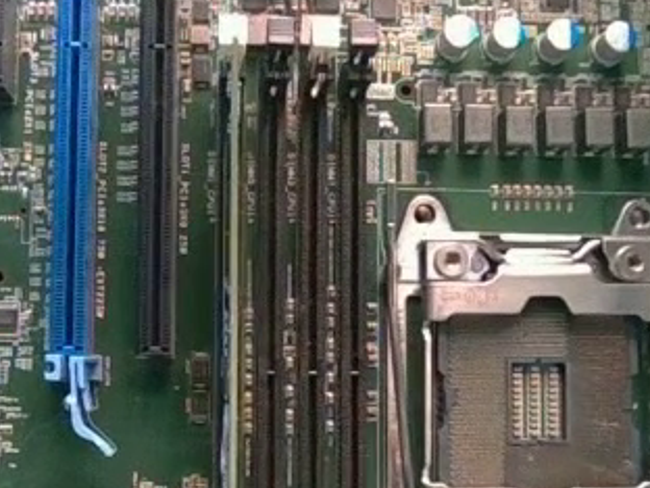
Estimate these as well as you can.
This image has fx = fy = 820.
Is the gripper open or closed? Can't tell; no gripper is visible
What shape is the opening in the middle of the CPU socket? The opening in the middle of the socket is rectangular.
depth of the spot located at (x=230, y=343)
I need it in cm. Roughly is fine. Close to 20 cm.
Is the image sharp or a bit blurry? A bit blurry
